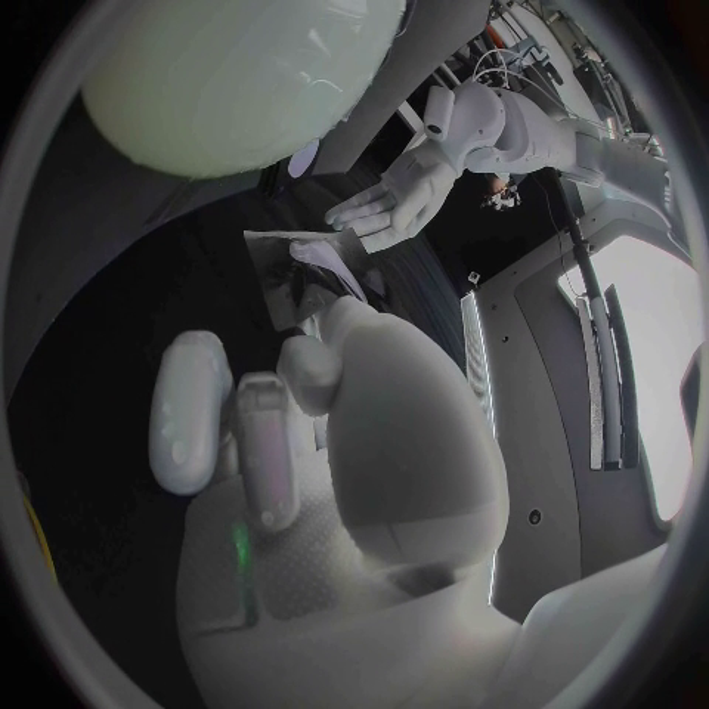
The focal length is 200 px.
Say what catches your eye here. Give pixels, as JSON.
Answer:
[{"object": "packet", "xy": [303, 265]}]

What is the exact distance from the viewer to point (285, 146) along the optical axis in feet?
0.243
